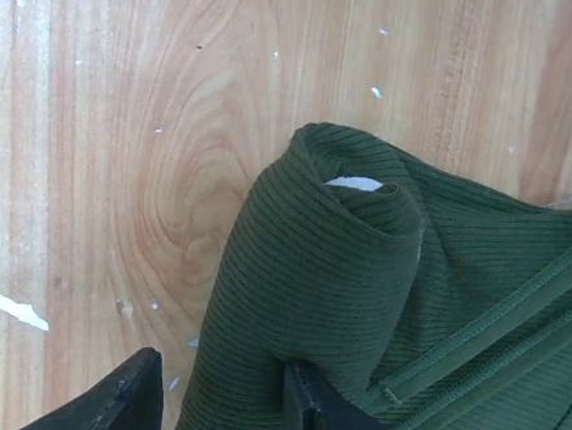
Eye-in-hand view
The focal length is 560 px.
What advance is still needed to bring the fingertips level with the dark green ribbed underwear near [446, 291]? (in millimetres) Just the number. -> 26
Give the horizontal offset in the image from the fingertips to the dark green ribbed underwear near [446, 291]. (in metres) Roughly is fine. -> right: 0.07
